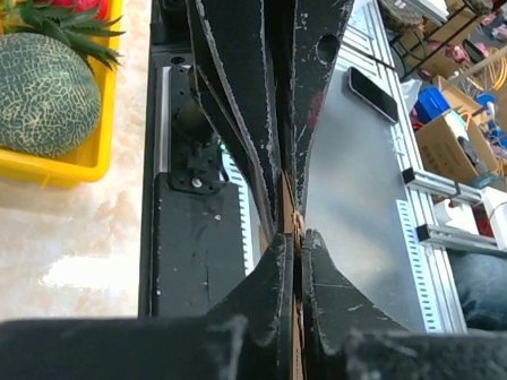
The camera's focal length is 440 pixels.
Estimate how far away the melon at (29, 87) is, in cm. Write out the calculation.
Real size ≈ 10.5 cm
Opposite edges: (14, 149), (43, 35)
Size in pixels = sqrt((43 - 14)^2 + (149 - 35)^2) = 118 px
Distance from the camera = focal length * real size / size in pixels = 440 * 10.5 / 118 = 39.2 cm
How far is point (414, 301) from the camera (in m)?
0.756
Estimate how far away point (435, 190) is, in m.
0.930
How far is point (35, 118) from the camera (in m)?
0.377
